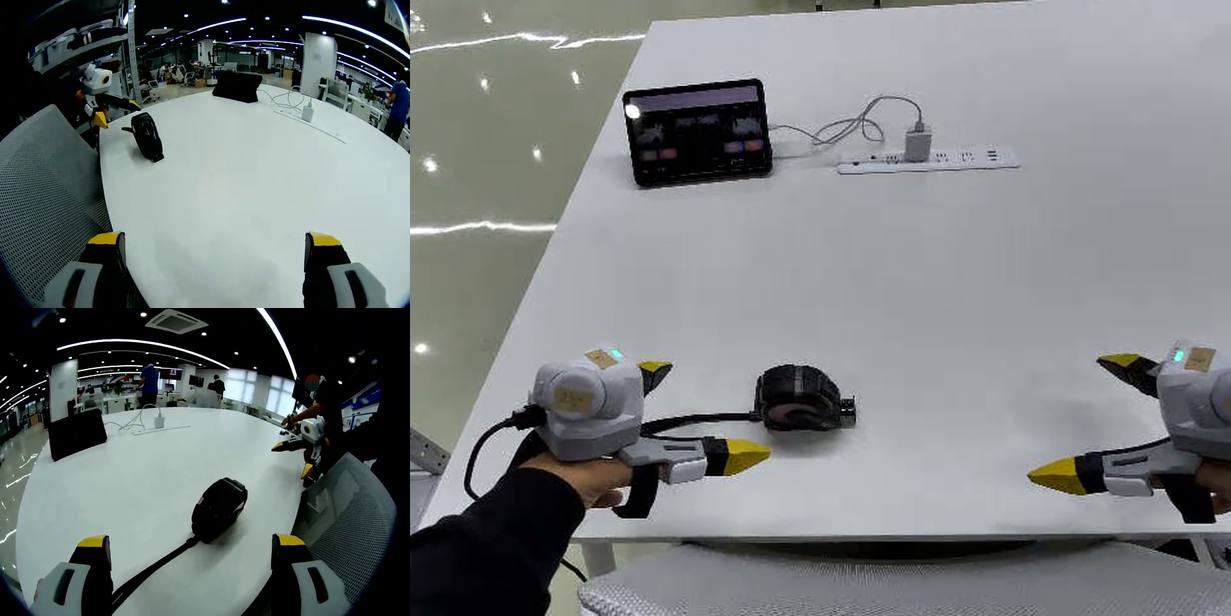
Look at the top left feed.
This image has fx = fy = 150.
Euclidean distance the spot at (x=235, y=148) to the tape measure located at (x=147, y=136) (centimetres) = 18.8
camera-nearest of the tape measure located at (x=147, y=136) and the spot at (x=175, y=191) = spot at (x=175, y=191)
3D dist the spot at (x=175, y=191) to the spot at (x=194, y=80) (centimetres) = 535.6
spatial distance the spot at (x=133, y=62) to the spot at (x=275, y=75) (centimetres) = 605.3
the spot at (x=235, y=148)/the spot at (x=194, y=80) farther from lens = spot at (x=194, y=80)
